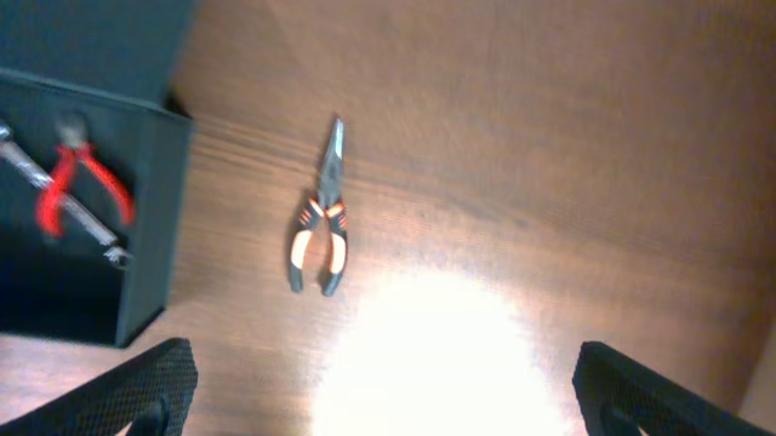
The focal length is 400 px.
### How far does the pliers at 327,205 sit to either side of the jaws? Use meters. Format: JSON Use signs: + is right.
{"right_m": -0.055}

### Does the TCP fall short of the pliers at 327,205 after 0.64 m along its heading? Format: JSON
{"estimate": false}

